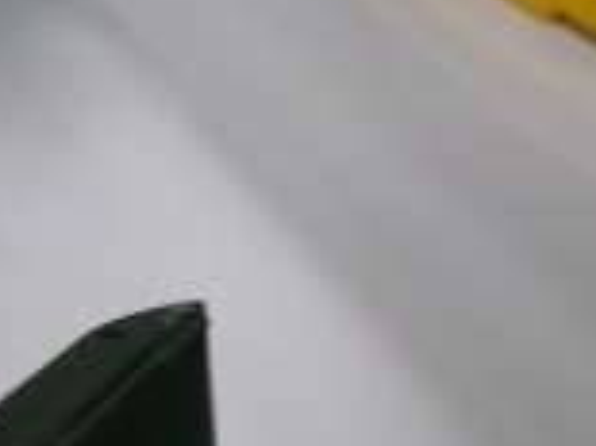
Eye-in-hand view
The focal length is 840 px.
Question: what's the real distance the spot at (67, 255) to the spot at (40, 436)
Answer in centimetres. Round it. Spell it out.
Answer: twenty centimetres

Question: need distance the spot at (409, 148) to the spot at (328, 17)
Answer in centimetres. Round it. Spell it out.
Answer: eight centimetres

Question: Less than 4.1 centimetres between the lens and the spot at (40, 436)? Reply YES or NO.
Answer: NO

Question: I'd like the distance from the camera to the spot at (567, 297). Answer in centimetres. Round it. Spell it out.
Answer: twenty centimetres

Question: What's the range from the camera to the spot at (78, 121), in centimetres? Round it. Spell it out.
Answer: thirty centimetres

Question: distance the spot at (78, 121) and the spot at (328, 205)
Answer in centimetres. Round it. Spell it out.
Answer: ten centimetres

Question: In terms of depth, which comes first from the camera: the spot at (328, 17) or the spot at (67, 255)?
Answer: the spot at (67, 255)

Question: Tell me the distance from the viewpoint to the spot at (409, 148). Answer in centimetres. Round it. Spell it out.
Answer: twenty-five centimetres

